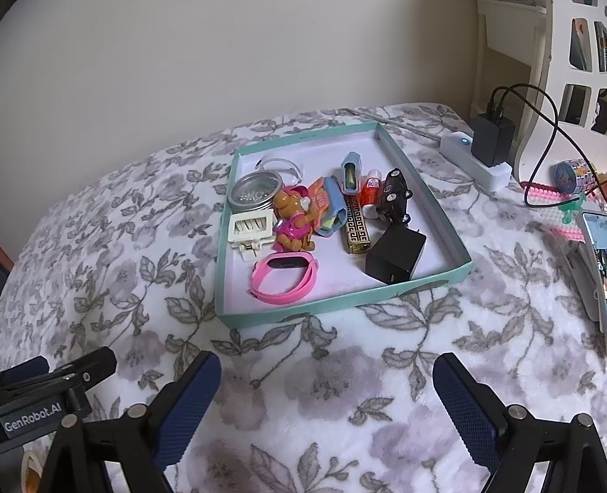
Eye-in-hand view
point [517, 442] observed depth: 4.2 centimeters
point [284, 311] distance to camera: 21.9 centimeters
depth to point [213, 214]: 36.6 centimeters
